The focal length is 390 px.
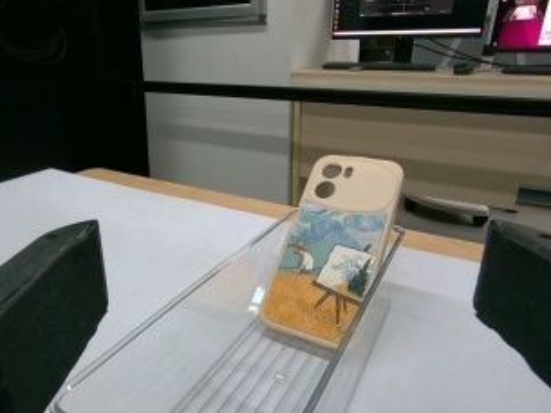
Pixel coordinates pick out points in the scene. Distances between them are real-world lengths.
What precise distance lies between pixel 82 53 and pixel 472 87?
1.446 m

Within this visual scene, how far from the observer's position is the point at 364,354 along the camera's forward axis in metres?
0.265

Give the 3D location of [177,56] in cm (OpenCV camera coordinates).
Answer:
(-42.7, -65.4, 168.9)

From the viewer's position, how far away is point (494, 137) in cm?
129.8

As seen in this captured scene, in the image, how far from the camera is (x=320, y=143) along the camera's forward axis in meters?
1.587

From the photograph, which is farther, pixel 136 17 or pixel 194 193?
pixel 136 17

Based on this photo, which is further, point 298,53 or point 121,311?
point 298,53

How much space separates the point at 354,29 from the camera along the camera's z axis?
5.772 feet

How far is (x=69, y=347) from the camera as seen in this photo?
73 millimetres

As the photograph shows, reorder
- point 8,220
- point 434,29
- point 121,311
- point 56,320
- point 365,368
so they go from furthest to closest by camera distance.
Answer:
point 434,29, point 8,220, point 121,311, point 365,368, point 56,320

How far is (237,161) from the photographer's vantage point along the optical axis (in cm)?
175.5

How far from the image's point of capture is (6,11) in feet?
4.324

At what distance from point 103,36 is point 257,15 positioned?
608 mm

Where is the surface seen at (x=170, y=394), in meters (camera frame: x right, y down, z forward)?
(-0.064, 0.115, 0.236)

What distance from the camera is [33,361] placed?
0.062 metres

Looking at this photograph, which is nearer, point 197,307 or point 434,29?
point 197,307

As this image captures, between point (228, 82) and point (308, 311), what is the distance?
146.3cm

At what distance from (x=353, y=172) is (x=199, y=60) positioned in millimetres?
1472

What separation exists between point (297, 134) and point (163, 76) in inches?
26.69

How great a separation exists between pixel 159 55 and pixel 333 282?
169.9 centimetres

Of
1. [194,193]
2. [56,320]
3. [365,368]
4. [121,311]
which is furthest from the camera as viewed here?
[194,193]

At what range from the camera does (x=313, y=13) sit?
1.589 metres

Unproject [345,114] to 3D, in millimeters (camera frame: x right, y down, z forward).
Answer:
(263, -347, 1496)
